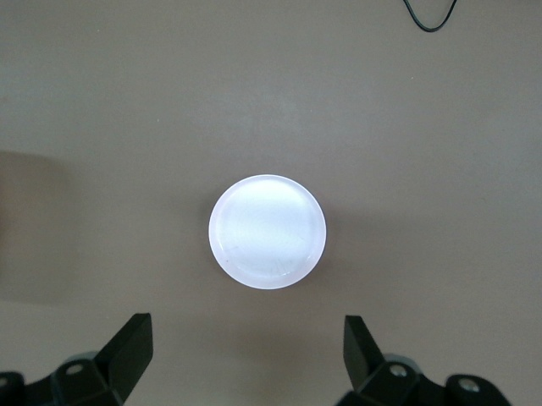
**Question:** How far off is point x=104, y=139 from whoever took this picture, in cm?
**Answer:** From where the picture was taken, point x=104, y=139 is about 52.6 cm away.

**Question:** So how far away from us is point x=13, y=381 in this picture, in cm?
**Answer:** In this image, the depth of point x=13, y=381 is roughly 11.1 cm.

**Question:** How much distance separates the camera from point x=366, y=334, in cm?
**Answer:** Point x=366, y=334 sits 12.8 cm from the camera.

**Question:** What's the distance from my viewpoint to point x=125, y=193, in cm?
**Answer:** Measured from the camera, point x=125, y=193 is 53.7 cm away.

